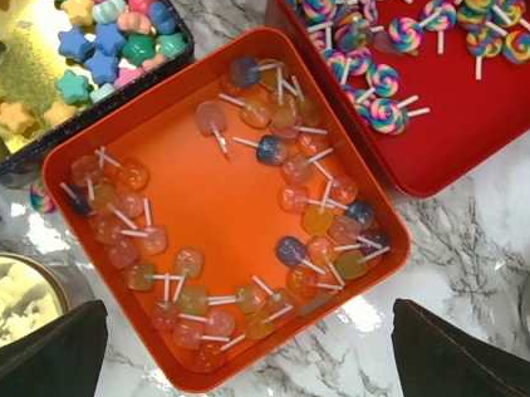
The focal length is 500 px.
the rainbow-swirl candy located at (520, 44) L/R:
right
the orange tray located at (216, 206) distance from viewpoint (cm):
36.9
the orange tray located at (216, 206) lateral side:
left
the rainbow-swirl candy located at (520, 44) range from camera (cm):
38.0
